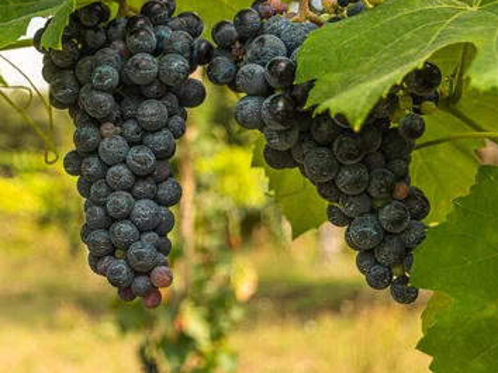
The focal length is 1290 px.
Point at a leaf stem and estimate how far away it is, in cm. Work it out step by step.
Position in the image: (460, 76)
Edge pixels: (452, 104), (469, 45)
Size in the image = sqrt((469 - 452)**2 + (104 - 45)**2) = 61 px
True size ~ 3.0 cm
Depth = focal length * true size / size in the image = 1290 * 3.0 / 61 = 63.4 cm
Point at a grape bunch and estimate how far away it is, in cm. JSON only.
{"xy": [331, 140], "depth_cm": 57.8}
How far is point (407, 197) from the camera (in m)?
0.585
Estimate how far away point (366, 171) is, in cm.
57.8
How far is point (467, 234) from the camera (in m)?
0.583
